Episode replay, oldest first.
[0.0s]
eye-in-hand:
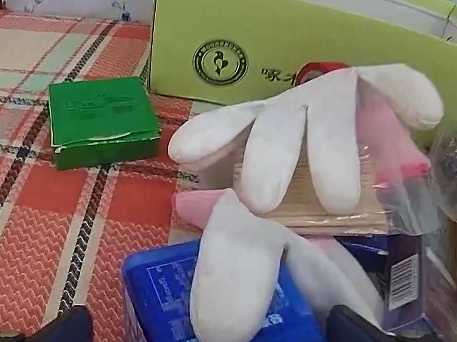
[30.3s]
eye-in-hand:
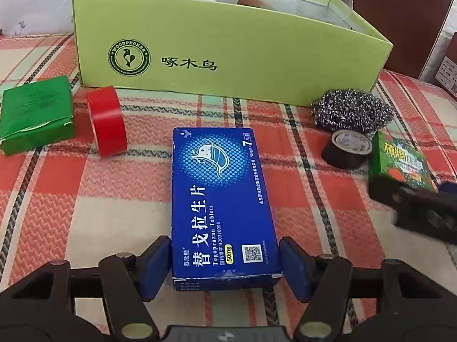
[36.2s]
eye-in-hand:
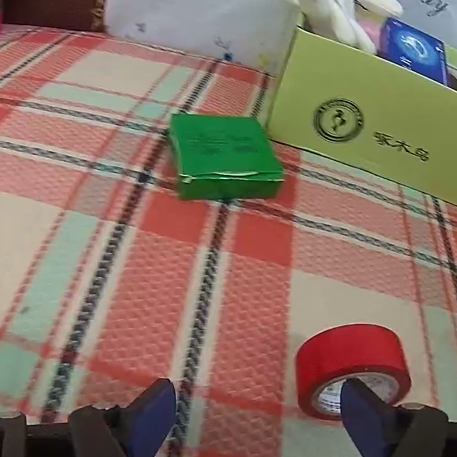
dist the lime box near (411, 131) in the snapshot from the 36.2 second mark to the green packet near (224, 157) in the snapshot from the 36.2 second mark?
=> 13.7 cm
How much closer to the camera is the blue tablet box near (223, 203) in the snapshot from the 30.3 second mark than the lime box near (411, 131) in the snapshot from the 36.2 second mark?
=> 11.8 cm
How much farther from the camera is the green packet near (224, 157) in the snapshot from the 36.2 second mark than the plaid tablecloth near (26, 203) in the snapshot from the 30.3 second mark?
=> 8.4 cm
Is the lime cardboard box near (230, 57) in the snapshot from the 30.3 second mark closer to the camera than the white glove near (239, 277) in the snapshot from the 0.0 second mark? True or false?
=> False
